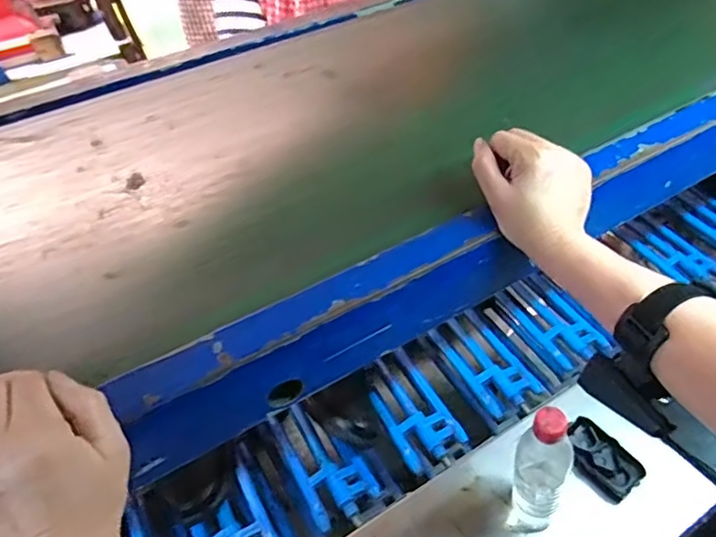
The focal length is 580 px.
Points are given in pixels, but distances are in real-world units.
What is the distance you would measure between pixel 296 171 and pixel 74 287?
20.6 cm

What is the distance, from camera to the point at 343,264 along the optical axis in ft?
1.717

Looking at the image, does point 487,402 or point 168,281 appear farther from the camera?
point 487,402

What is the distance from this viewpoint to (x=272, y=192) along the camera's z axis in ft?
1.831

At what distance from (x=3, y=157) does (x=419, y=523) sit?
0.599 m

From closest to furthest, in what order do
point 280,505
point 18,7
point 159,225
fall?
1. point 159,225
2. point 280,505
3. point 18,7

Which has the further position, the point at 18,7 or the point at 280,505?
the point at 18,7

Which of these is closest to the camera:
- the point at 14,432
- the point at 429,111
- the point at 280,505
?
the point at 14,432

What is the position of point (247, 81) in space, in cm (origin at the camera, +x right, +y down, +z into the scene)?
(-12.2, -21.3, 69.7)

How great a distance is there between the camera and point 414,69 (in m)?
0.615

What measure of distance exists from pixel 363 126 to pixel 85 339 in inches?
12.09

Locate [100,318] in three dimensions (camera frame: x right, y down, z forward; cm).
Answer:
(-19.1, 3.8, 48.2)

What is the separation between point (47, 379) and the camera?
1.260 feet

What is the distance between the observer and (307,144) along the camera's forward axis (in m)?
0.584

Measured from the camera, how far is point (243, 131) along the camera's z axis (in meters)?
0.608

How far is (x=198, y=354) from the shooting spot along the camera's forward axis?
424 mm

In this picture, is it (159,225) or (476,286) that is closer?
(476,286)

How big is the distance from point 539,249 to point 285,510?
0.748 metres

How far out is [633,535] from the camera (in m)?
0.701

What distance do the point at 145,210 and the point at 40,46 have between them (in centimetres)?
98.7

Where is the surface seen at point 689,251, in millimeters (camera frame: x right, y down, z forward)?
(609, -32, 991)

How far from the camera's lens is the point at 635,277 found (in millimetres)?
383

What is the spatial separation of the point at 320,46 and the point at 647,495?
0.694 m
